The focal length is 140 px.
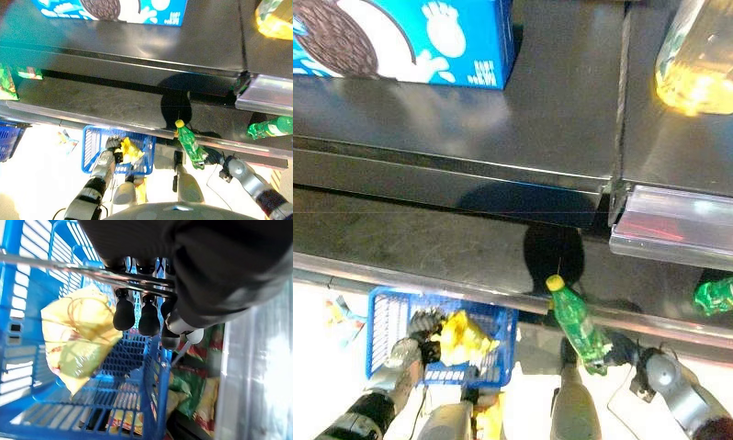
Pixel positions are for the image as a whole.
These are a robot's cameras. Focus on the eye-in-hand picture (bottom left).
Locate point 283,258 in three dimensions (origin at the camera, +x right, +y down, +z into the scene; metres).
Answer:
(0.036, -0.022, 0.038)

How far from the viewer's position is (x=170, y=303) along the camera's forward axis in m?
0.124

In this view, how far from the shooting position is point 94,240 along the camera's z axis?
0.210 feet

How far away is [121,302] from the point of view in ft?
0.419

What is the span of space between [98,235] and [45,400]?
1.143 feet

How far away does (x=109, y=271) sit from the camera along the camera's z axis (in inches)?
3.93

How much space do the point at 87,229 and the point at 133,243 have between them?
0.019 m

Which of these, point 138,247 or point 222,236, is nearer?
point 222,236

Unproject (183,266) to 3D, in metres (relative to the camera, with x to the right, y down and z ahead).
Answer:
(0.014, -0.029, 0.057)

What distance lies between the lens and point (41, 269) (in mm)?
266

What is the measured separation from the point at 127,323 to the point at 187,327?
0.053 m

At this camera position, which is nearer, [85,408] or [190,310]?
[190,310]

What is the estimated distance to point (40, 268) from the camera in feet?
0.866

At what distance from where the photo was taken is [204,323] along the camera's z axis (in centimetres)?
7.6

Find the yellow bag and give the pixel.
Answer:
(75, 335)

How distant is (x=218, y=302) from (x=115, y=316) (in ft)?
0.280

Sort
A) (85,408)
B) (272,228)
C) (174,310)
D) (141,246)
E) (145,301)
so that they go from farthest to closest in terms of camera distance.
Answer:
(85,408), (145,301), (174,310), (141,246), (272,228)

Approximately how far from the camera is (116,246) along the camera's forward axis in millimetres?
65
